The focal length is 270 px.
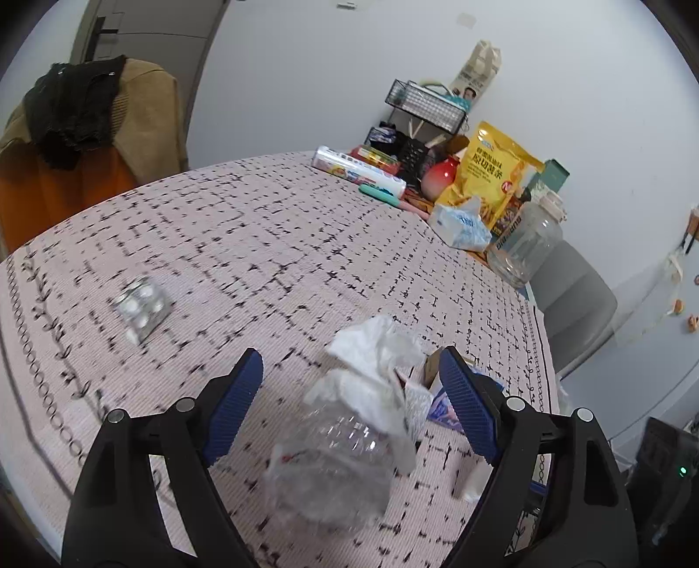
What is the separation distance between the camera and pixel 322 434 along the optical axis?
0.131 m

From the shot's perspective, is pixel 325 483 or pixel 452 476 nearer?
pixel 325 483

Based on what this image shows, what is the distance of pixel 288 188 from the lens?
413mm

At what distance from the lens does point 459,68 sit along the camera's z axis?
0.686 m

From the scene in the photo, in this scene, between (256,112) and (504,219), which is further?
(256,112)

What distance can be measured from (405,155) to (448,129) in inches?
6.58

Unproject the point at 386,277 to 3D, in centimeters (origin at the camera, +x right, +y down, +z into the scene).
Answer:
(4.8, -0.3, 34.1)

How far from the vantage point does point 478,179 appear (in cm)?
60.7

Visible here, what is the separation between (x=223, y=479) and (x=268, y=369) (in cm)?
9.1

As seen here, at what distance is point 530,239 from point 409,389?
48.9cm

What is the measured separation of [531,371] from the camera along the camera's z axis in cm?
33.0

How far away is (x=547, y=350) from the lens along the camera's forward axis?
404 mm

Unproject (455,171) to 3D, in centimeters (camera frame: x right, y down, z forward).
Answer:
(28.9, -29.5, 64.7)

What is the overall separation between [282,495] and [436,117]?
3.049 feet

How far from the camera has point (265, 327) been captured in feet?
0.706

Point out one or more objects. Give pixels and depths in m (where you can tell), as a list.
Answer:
- crushed clear bottle (332, 463)
- blister pack (142, 308): 0.148 m

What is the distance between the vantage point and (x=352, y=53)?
80.6cm

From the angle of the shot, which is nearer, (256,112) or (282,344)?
(282,344)
